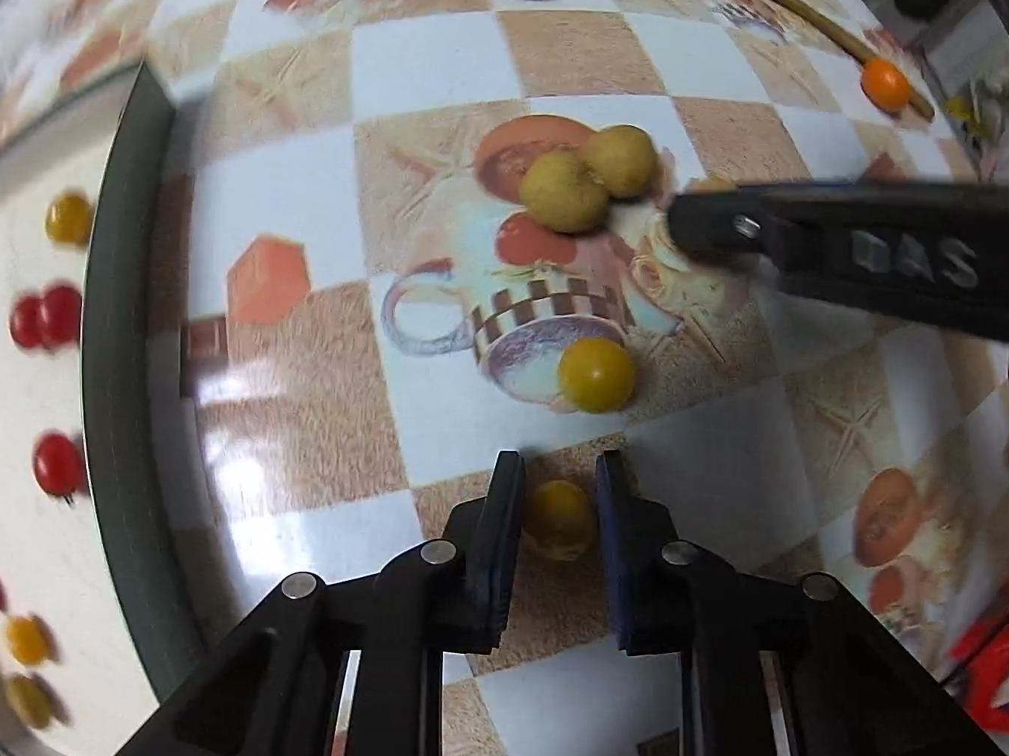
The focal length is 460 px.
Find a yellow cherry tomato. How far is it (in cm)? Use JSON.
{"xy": [595, 373], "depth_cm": 12.3}
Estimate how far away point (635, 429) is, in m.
0.14
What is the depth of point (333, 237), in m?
0.13
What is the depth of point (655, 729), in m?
0.12
